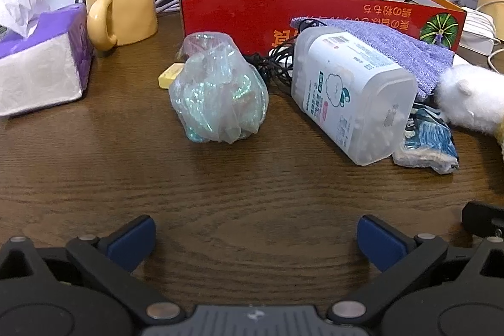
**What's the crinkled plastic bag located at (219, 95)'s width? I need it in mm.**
approx. 57 millimeters

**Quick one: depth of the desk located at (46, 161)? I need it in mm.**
approx. 199 millimeters

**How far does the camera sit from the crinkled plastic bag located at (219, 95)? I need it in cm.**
approx. 18.1 centimeters

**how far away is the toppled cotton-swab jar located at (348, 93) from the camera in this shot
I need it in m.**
approx. 0.177 meters

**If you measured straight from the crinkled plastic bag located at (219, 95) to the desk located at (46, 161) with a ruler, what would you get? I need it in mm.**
approx. 142 millimeters

